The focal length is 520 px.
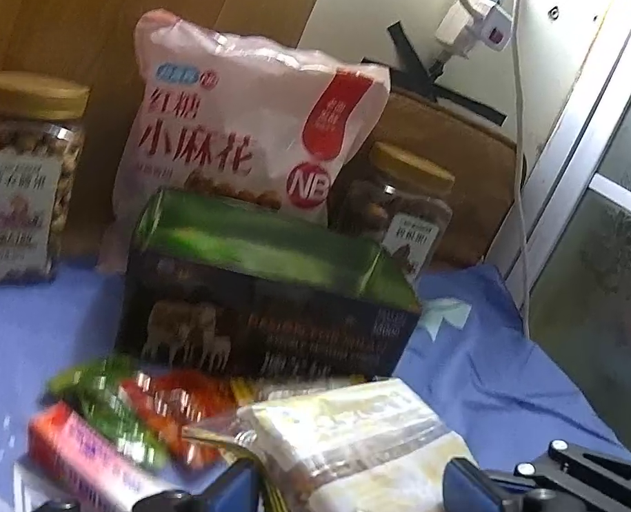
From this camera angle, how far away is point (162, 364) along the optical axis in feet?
1.112

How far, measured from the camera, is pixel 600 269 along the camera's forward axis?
61.8cm

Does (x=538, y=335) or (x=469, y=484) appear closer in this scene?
(x=469, y=484)

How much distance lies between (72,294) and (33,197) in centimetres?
8.8

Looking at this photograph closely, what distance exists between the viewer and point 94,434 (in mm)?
227

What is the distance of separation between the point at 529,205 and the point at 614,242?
144mm

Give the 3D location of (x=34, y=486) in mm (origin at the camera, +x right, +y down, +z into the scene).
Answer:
(-140, 104, 203)

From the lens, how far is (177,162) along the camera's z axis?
1.376 ft

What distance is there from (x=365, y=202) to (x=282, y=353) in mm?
214

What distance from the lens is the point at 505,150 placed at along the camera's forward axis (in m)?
0.652

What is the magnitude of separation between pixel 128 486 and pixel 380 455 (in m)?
0.129

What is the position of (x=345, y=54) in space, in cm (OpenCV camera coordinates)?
(2.8, -21.5, 51.5)

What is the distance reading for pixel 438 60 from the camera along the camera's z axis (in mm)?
552

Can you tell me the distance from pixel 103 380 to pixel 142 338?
0.171ft

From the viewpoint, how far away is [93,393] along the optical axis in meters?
0.266

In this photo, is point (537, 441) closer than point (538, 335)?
Yes

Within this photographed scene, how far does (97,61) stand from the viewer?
1.338ft

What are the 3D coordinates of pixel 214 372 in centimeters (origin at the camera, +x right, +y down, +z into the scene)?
(-7.2, 8.0, 34.8)

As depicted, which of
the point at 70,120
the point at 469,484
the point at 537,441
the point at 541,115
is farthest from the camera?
the point at 541,115

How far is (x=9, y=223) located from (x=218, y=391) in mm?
208

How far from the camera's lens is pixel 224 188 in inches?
17.06

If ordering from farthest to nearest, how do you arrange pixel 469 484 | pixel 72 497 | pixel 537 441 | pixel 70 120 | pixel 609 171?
1. pixel 609 171
2. pixel 537 441
3. pixel 70 120
4. pixel 72 497
5. pixel 469 484

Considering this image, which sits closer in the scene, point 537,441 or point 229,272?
point 229,272
